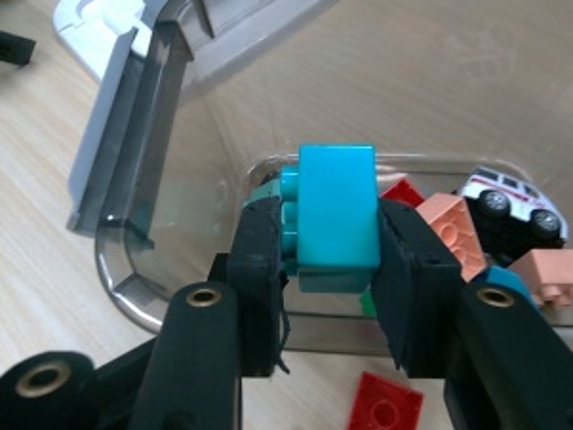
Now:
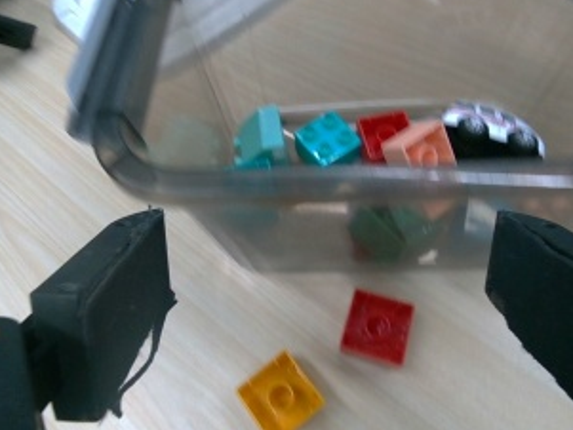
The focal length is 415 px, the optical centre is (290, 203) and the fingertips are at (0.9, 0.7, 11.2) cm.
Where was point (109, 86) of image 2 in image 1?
[115, 178]
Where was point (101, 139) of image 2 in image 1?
[104, 248]
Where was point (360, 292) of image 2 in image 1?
[368, 375]
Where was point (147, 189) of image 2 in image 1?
[147, 314]
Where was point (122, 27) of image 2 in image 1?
[131, 94]
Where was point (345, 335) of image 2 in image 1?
[351, 422]
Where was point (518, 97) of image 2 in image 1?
[546, 159]
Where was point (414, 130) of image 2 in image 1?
[433, 203]
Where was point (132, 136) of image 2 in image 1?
[138, 239]
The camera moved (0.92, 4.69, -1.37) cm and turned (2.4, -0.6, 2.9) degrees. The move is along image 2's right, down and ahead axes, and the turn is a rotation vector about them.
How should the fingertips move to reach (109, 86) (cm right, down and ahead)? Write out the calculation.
Match in image 1: (115, 178)
Lens distortion: small
With the camera's turn undone = (115, 178) rotated by (-2.4, 0.6, -2.9) degrees = (120, 204)
Disparity in y = 204 - 86 = 118 px
Pixels from centre = 204 - 203 = 1 px
Depth = (focal length * move down - pixels from centre * move ahead) / disparity = (415 * 4.69 - 1 * (-1.37)) / 118 = (1946.35 - (-1.37)) / 118 = 1947.72 / 118 = 16.5 cm
Right of the camera = (x - centre x) * depth / focal length = (109 - 290) * 16.5 / 415 = -7.2 cm
Down from the camera = (y - centre y) * depth / focal length = (86 - 203) * 16.5 / 415 = -4.7 cm
Offset = (right, down, depth) - fingertips = (-7.2, -4.7, 16.5) - (0.9, 0.7, 11.2) = (-8.1, -5.4, 5.3) cm
Is that point where the fingertips would close? no
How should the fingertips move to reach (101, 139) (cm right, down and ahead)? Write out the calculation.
Match in image 1: (104, 248)
Lens distortion: small
With the camera's turn undone = (104, 248) rotated by (-2.4, 0.6, -2.9) degrees = (111, 275)
Disparity in y = 275 - 139 = 136 px
Pixels from centre = 275 - 203 = 72 px
Depth = (focal length * move down - pixels from centre * move ahead) / disparity = (415 * 4.69 - 72 * (-1.37)) / 136 = (1946.35 - (-98.64)) / 136 = 2044.99 / 136 = 15.0 cm
Right of the camera = (x - centre x) * depth / focal length = (101 - 290) * 15.0 / 415 = -6.8 cm
Down from the camera = (y - centre y) * depth / focal length = (139 - 203) * 15.0 / 415 = -2.3 cm
Offset = (right, down, depth) - fingertips = (-6.8, -2.3, 15.0) - (0.9, 0.7, 11.2) = (-7.7, -3.0, 3.8) cm
Is that point where the fingertips would close? no
